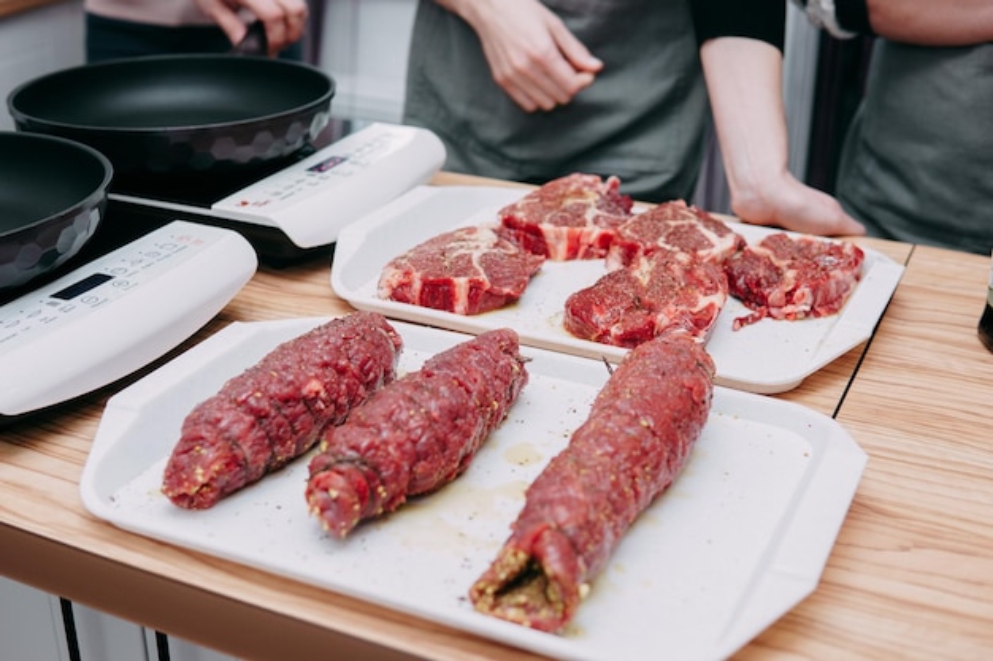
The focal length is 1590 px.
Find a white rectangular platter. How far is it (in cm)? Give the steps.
Pixel: (555, 282)
Endpoints: (337, 244), (865, 340)
Span in the image = sqrt((865 - 337)^2 + (340 - 244)^2) = 537 px
Real span ≈ 41.9 cm
Distance = focal length * real span / span in the image = 1590 * 41.9 / 537 = 124.1 cm
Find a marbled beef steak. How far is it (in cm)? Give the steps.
Pixel: (460, 271)
Endpoints: (379, 281), (543, 262)
Span in the image = sqrt((543 - 379)^2 + (281 - 262)^2) = 165 px
Real span ≈ 12.9 cm
Distance = focal length * real span / span in the image = 1590 * 12.9 / 165 = 124.3 cm
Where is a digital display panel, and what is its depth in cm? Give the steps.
Pixel: (83, 286)
Endpoints: (53, 297), (113, 276)
Span in the image = sqrt((113 - 53)^2 + (297 - 276)^2) = 64 px
Real span ≈ 4.5 cm
Distance = focal length * real span / span in the image = 1590 * 4.5 / 64 = 111.8 cm
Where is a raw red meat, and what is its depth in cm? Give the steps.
Pixel: (600, 484)
Endpoints: (505, 617), (698, 344)
Span in the image = sqrt((698 - 505)^2 + (617 - 344)^2) = 334 px
Real span ≈ 20.0 cm
Distance = focal length * real span / span in the image = 1590 * 20.0 / 334 = 95.2 cm
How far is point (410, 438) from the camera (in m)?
0.984
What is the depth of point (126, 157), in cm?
123.7
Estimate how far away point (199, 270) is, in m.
1.160
